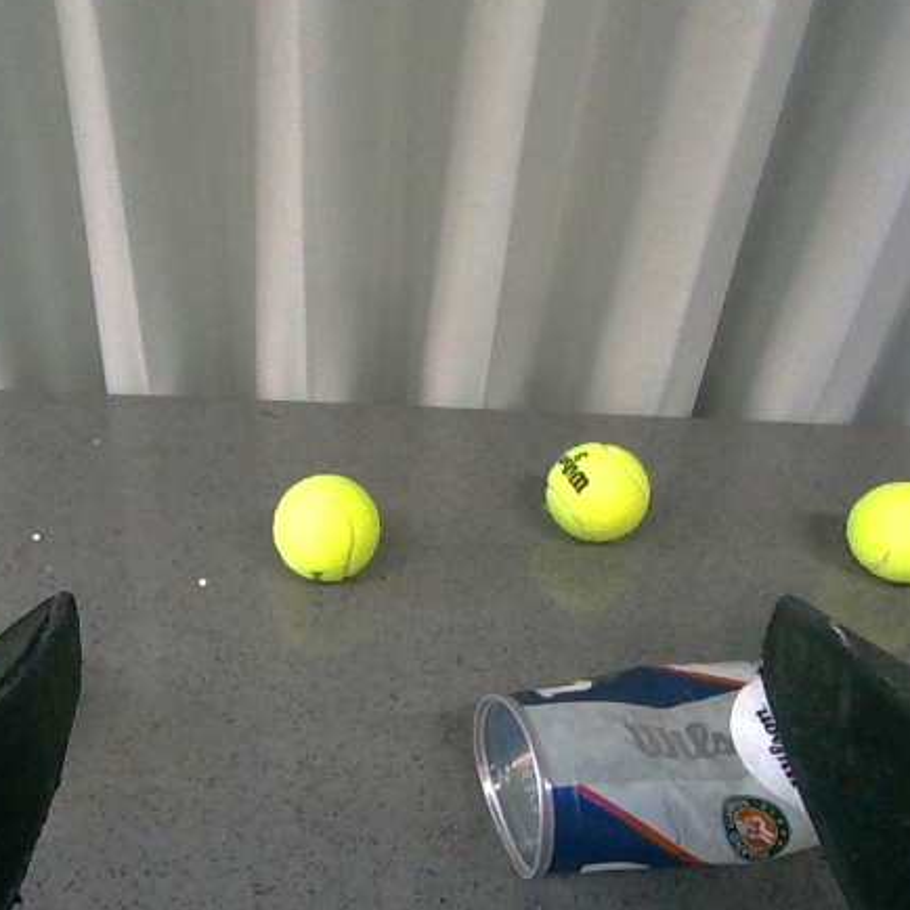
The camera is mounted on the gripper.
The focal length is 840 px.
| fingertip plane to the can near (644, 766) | 13.8cm |
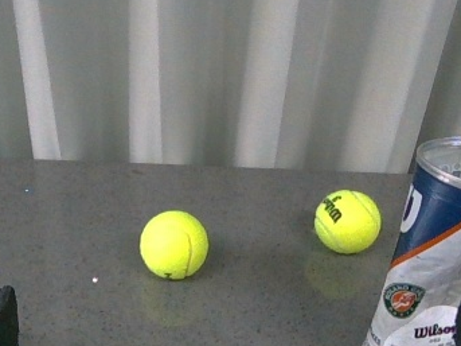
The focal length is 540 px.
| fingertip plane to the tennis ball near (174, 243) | 34.0cm |
